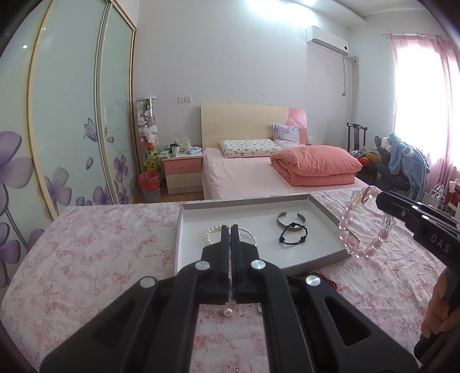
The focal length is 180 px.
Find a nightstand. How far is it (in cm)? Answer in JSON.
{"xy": [182, 170], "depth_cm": 195.9}
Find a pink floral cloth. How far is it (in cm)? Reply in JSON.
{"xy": [95, 251], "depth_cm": 26.5}
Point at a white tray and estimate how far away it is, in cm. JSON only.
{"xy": [323, 249], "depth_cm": 29.3}
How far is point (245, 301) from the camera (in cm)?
6.6
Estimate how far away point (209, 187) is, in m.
1.388
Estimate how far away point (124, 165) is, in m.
1.668
